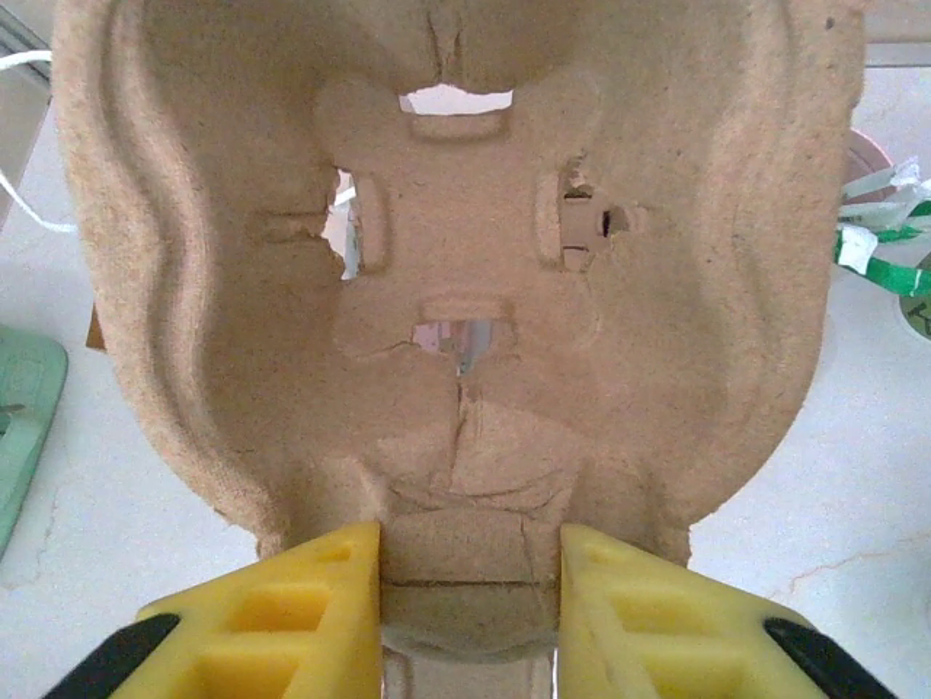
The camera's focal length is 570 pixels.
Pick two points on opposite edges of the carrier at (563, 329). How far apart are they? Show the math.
True span: about 9.8 cm
Opposite edges: (102, 329), (821, 329)
Span in the image = 821 - 102 = 719 px
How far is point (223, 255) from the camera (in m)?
0.08
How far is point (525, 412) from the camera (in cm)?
10.2
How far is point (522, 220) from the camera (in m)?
0.11
